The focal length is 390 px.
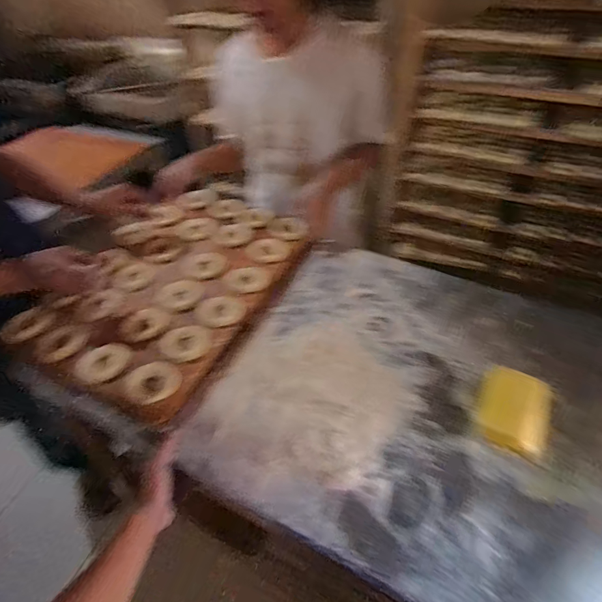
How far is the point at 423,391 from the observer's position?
2.255ft

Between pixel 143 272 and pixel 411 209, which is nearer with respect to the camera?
pixel 143 272

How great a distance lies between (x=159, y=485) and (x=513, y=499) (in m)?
0.522

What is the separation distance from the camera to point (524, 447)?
60.8 cm

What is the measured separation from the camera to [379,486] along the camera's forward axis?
58.6 cm

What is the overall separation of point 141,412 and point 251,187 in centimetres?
72.6

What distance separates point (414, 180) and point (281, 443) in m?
1.406

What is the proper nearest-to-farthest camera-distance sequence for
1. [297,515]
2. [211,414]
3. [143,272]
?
[297,515]
[211,414]
[143,272]

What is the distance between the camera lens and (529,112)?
140.7 centimetres

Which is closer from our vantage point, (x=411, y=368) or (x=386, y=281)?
(x=411, y=368)

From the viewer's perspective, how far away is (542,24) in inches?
48.89

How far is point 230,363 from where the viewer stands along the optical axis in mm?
740

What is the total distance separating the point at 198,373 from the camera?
28.06 inches

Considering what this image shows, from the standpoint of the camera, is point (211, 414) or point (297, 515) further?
point (211, 414)

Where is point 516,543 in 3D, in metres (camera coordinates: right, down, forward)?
(0.291, 0.327, 0.524)

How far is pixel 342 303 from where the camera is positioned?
2.798 feet

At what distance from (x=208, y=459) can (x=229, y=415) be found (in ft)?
0.262

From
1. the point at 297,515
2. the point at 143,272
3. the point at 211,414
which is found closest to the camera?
the point at 297,515

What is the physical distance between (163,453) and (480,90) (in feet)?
5.198

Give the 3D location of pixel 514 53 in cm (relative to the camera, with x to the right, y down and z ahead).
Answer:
(73.0, -84.6, 132.8)

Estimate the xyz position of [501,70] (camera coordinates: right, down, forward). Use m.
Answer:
(0.711, -0.815, 1.374)

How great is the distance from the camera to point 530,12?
48.72 inches

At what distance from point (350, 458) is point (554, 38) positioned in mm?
1457
